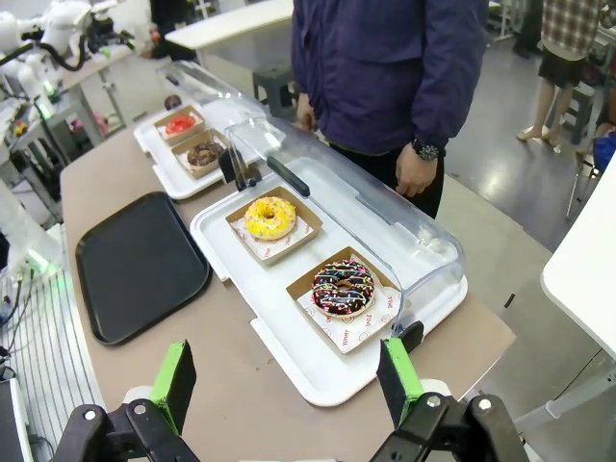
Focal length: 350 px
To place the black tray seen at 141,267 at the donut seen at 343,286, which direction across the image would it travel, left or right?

right

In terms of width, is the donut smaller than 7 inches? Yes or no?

yes

